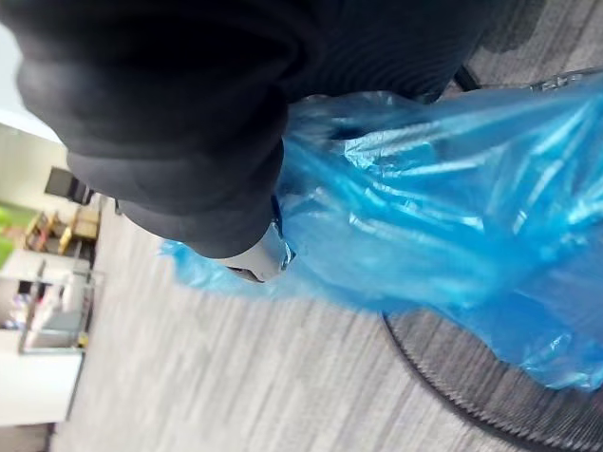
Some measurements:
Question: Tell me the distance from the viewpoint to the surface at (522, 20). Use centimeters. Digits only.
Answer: 48.0

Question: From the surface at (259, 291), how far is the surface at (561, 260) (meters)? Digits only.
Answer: 0.172

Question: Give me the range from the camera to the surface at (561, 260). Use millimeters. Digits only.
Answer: 118

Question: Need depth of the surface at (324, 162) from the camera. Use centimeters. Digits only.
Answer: 10.3

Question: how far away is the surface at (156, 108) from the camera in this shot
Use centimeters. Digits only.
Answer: 11.7

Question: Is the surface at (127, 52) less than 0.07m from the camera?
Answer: Nope

